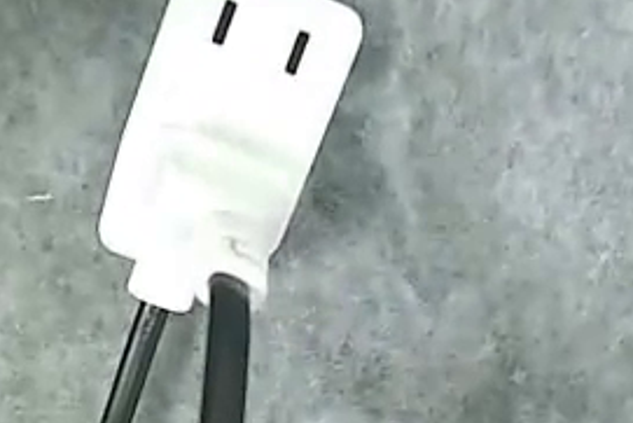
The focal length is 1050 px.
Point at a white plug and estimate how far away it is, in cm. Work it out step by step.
Pixel: (251, 59)
Opposite edges: (132, 108), (307, 174)
Size in the image = sqrt((307 - 132)^2 + (174 - 108)^2) = 187 px
Real size ≈ 3.1 cm
Distance = focal length * real size / size in the image = 1050 * 3.1 / 187 = 17.4 cm
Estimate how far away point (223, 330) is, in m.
0.139
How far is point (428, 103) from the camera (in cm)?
18.7
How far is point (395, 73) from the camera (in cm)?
18.5
